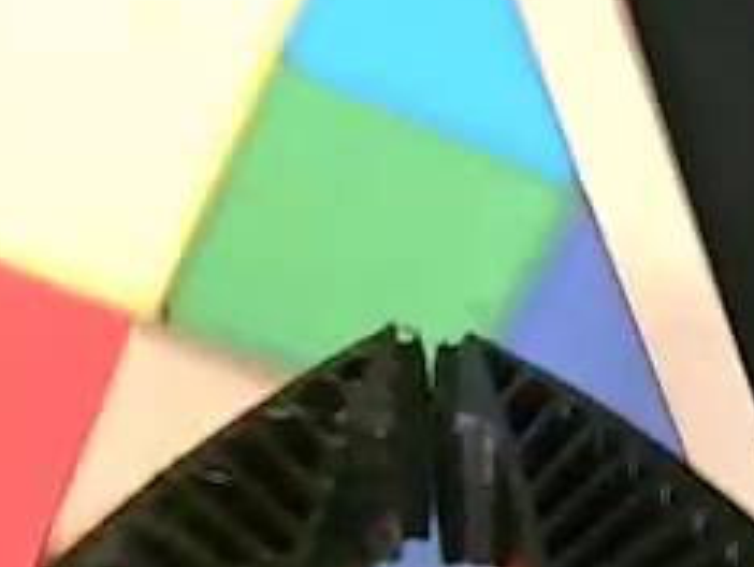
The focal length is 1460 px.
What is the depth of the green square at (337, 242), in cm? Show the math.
Actual size ≈ 3.6 cm
Endpoints: (216, 190), (503, 315)
Size in the image = √((503 − 216)² + (315 − 190)²) = 313 px
Distance from the camera = focal length × actual size / size in the image = 1460 × 3.6 / 313 = 16.8 cm
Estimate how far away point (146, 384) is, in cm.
17.3
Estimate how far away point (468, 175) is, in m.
0.163
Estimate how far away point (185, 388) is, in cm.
17.4
